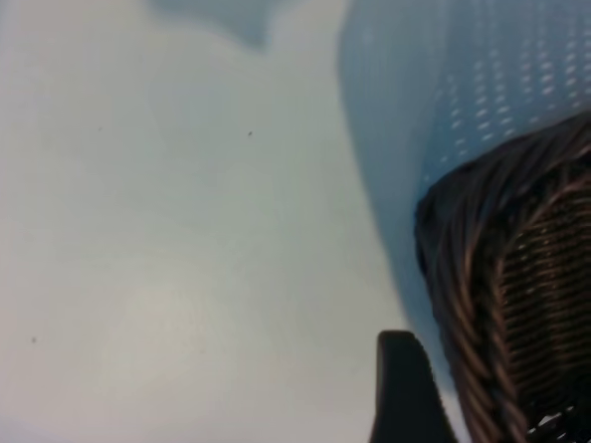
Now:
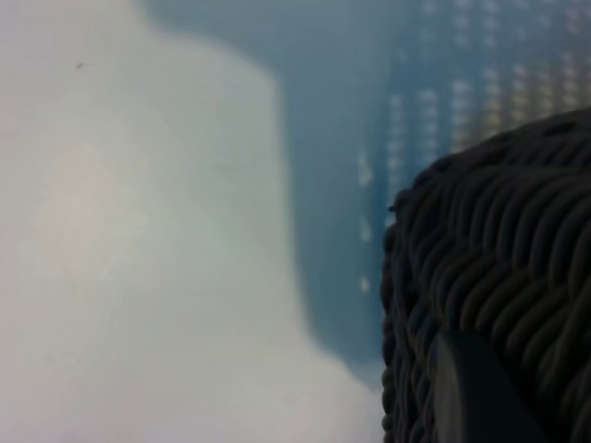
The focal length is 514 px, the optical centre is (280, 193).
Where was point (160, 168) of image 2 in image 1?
[274, 207]
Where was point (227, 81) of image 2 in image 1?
[321, 148]
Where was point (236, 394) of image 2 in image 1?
[320, 400]
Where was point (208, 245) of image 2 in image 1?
[303, 267]
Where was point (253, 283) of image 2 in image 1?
[335, 301]
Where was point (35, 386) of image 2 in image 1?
[174, 371]
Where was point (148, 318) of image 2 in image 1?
[258, 323]
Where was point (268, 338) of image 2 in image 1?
[346, 352]
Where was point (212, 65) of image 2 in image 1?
[312, 138]
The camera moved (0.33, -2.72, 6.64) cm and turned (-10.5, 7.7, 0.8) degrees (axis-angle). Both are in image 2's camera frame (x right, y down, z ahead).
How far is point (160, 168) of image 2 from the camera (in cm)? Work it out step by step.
In image 1: (274, 207)
Lens distortion: small
With the camera's turn undone = (274, 207) rotated by (10.5, -7.7, -0.8) degrees = (203, 112)
Disparity in y = 112 - 168 = -56 px
Pixels from centre = 112 - 193 = -81 px
Depth = (focal length * move down - pixels from centre * move ahead) / disparity = (514 * (-2.72) - (-81) * 6.64) / (-56) = (-1398.08 - (-537.84)) / (-56) = -860.24 / (-56) = 15.4 cm
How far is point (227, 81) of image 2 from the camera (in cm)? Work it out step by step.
In image 1: (321, 148)
Lens distortion: small
With the camera's turn undone = (321, 148) rotated by (10.5, -7.7, -0.8) degrees = (251, 50)
Disparity in y = 50 - 81 = -31 px
Pixels from centre = 50 - 193 = -143 px
Depth = (focal length * move down - pixels from centre * move ahead) / disparity = (514 * (-2.72) - (-143) * 6.64) / (-31) = (-1398.08 - (-949.52)) / (-31) = -448.56 / (-31) = 14.5 cm
